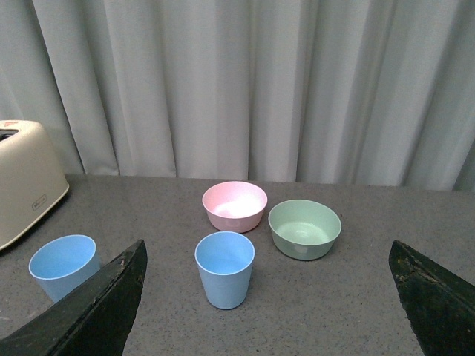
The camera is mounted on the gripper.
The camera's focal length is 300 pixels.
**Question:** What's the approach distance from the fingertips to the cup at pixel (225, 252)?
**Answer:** approximately 24.2 cm

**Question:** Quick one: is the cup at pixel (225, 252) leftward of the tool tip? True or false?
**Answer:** true

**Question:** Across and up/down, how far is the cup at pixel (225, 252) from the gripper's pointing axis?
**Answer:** 2.7 cm to the left and 23.2 cm down

